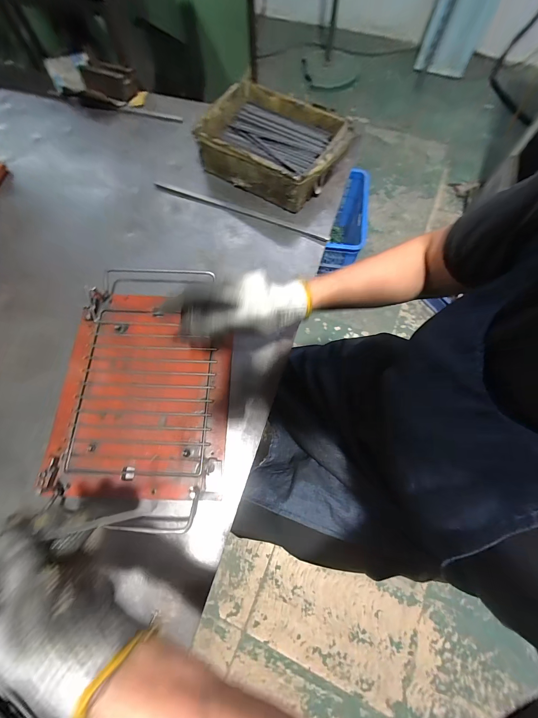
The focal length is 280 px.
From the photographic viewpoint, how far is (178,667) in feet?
0.645

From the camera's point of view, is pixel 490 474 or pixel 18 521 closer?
pixel 490 474

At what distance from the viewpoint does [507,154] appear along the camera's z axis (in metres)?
1.238

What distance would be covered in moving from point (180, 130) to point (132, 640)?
796 millimetres

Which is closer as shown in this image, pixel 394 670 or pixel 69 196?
pixel 69 196

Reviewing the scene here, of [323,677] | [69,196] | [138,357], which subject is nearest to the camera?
[138,357]

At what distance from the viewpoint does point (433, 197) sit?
148.1 centimetres

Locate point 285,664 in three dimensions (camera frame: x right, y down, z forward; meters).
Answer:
(0.050, 0.947, 0.853)

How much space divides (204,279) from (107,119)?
48.2 centimetres

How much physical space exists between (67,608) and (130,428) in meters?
0.222

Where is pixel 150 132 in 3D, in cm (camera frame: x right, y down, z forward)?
(-25.7, -48.6, 60.5)

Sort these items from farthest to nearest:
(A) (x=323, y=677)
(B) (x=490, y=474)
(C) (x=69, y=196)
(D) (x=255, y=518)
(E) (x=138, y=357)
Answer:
(A) (x=323, y=677)
(C) (x=69, y=196)
(D) (x=255, y=518)
(E) (x=138, y=357)
(B) (x=490, y=474)

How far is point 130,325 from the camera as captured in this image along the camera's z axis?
1.435 ft

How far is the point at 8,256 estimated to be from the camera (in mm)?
527

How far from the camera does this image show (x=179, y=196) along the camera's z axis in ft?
1.766

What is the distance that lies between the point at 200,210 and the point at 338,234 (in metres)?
0.963

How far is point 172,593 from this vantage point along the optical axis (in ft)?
1.110

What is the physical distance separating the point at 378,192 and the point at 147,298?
4.857 ft

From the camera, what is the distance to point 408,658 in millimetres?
860

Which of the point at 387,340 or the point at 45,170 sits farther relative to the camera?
the point at 45,170

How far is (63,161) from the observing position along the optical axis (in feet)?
1.906

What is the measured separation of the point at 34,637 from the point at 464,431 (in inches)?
13.05

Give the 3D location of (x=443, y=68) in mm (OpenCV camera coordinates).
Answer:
(1037, -1727, 1726)
